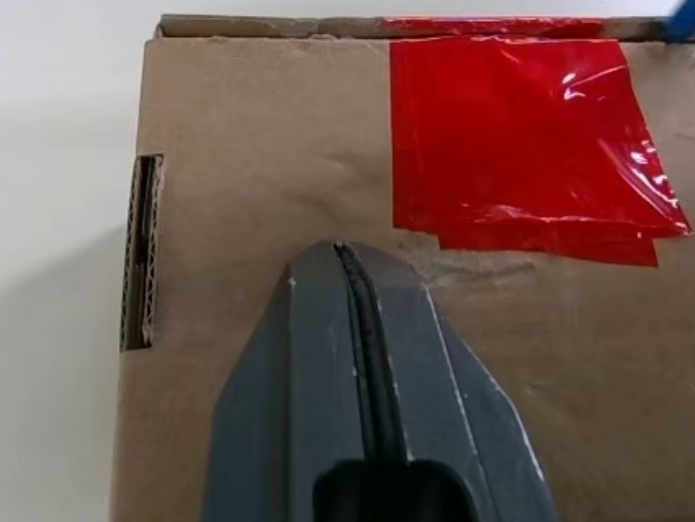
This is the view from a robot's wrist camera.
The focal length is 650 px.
Question: Need to know the nearer one: pixel column 112, row 516 or pixel column 355, row 169.
Answer: pixel column 112, row 516

Question: Work out how far pixel column 378, row 280 is from pixel column 280, row 241. Answer in millimeters. Digits only.
Answer: 25

Question: What depth would a depth sensor at the camera report for pixel column 280, row 241 (millimeters)? Digits only.
Answer: 102

Question: i need the depth for pixel column 144, row 288
Answer in millimeters. Digits only.
Answer: 97

Question: Which is farther out, pixel column 378, row 280 or pixel column 481, row 300?
Answer: pixel column 481, row 300

Question: How far back from the lens is pixel column 316, row 205 (millimeters)? Digits only.
Answer: 106

